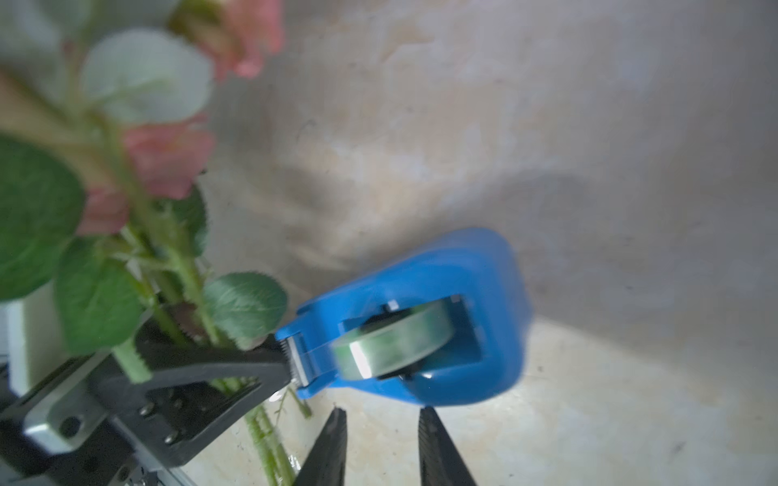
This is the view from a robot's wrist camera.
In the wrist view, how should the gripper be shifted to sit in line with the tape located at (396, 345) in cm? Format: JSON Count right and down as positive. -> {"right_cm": 0.3, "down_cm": -2.0}
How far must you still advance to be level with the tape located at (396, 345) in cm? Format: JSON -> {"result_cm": 0.7}
